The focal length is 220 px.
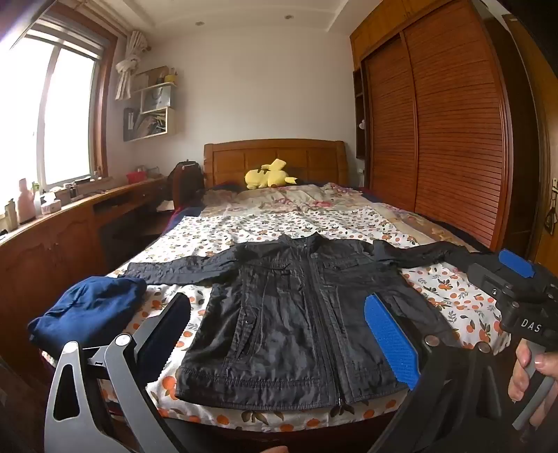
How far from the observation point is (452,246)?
1.992 feet

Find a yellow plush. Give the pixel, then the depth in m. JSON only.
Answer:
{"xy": [268, 174], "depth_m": 1.954}

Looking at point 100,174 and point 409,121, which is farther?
point 100,174

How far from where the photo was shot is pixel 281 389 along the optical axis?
268mm

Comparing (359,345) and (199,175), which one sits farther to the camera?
(199,175)

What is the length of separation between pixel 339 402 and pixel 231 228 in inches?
36.00

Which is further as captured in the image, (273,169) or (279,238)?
(273,169)

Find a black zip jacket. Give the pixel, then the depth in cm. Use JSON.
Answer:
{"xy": [293, 313], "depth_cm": 45.7}

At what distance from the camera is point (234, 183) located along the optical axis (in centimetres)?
199.7

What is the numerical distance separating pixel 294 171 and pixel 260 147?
16.88 inches

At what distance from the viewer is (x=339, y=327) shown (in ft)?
1.298

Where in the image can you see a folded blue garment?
(87,309)

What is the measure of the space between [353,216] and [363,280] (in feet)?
2.344

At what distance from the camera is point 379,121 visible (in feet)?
4.990

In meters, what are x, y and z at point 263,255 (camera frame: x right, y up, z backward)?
(-0.053, -0.075, -0.749)

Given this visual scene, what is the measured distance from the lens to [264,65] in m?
1.802

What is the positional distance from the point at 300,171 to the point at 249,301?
1.810 metres

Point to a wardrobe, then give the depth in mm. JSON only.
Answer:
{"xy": [435, 122], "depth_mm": 864}

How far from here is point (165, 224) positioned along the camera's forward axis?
138.4cm

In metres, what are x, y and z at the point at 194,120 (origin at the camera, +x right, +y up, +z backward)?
(-0.912, 1.229, -1.950)

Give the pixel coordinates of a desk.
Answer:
(52,237)

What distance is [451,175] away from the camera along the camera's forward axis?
2.770 feet

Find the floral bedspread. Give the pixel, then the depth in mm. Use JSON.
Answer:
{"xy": [216, 229], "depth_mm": 1026}
